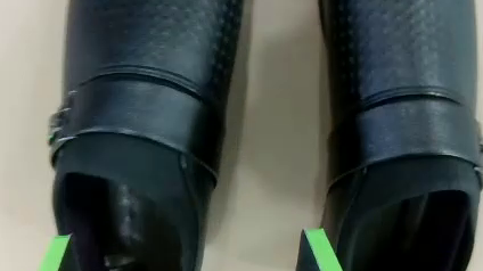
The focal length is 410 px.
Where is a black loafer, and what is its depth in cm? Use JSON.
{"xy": [138, 128], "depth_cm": 14.6}
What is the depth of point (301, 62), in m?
0.218
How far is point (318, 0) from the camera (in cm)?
20.5
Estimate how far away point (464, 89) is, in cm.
14.4
